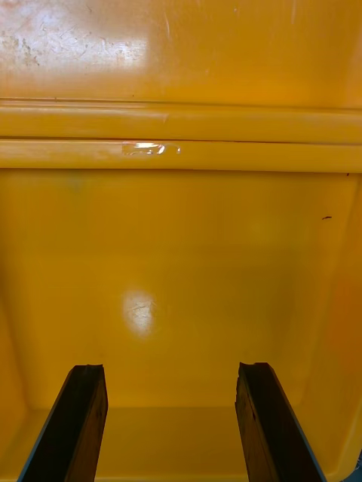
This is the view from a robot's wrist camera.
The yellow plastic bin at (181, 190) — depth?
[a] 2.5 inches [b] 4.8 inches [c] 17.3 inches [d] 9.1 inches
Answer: d
